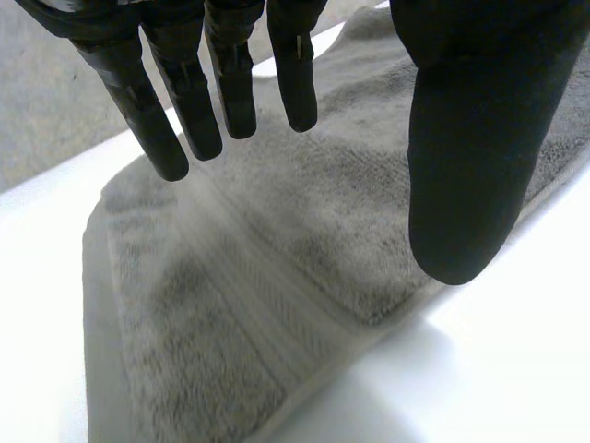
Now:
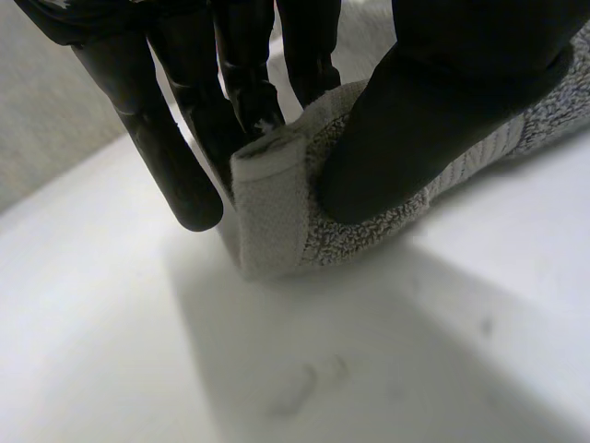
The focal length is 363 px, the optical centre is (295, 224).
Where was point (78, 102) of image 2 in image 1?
[4, 133]
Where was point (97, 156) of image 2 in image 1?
[20, 188]
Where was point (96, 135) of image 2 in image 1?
[22, 166]
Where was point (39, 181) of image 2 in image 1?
out of view
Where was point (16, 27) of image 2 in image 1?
out of view
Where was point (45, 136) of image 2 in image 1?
out of view
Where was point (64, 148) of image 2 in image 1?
out of view
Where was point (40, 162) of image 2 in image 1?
out of view
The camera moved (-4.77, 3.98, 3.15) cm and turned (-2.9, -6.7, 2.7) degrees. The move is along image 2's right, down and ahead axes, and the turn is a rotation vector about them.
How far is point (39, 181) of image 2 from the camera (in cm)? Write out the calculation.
Same point in image 1: out of view, so can't triangulate
Depth by eye ~ 54.5 cm
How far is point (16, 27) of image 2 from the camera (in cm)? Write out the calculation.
Same point in image 1: out of view, so can't triangulate
Depth by eye ~ 47.2 cm
